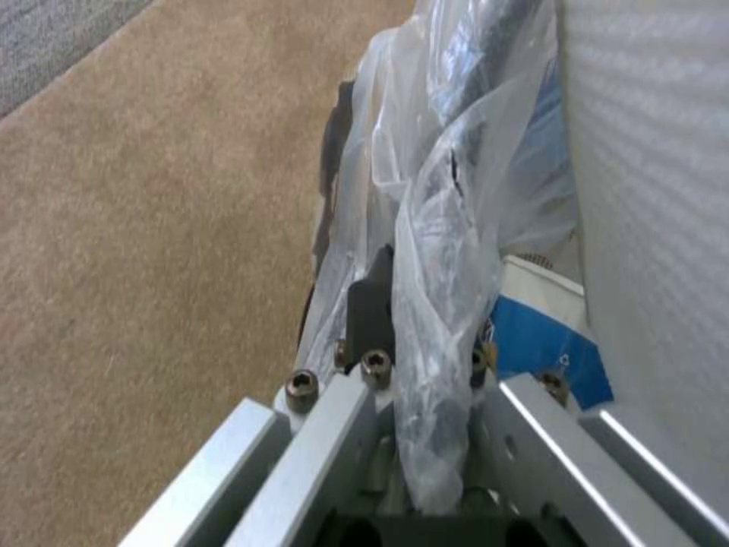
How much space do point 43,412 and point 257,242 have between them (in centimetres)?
22.5

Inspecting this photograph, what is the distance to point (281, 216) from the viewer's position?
1.497 ft

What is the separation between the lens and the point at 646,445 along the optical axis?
0.232 ft

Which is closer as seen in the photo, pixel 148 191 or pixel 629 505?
pixel 629 505

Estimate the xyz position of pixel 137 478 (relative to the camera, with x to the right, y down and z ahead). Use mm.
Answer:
(-192, 128, 311)

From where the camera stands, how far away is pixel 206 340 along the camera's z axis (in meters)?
0.37

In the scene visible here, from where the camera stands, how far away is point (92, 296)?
1.182ft

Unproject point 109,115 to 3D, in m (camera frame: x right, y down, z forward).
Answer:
(-0.314, -0.149, 0.451)

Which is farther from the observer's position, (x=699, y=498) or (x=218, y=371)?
(x=218, y=371)

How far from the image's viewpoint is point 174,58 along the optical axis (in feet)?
1.70

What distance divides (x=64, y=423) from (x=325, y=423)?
35.0 centimetres

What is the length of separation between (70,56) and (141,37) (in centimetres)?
8.9

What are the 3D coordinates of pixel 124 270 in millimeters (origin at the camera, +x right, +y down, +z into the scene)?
(-248, -5, 379)

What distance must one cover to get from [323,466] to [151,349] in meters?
0.35

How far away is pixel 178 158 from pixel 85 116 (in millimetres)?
116

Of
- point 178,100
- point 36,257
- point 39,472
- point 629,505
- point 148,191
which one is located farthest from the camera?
point 178,100

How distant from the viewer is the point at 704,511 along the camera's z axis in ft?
0.20

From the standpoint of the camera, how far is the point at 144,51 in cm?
51.0

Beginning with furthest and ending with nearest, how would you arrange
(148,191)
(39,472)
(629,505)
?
(148,191) > (39,472) > (629,505)

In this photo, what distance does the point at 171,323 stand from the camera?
371mm

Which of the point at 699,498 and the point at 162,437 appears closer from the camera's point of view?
the point at 699,498

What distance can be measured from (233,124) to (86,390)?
11.53 inches

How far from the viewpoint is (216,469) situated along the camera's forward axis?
6.8 centimetres
